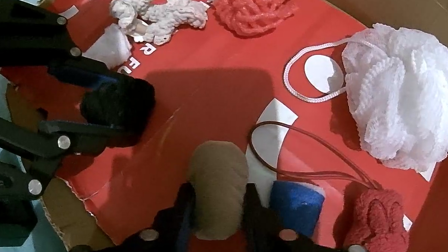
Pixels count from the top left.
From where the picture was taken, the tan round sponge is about 0.11 m away.
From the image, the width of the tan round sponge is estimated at 0.02 m.
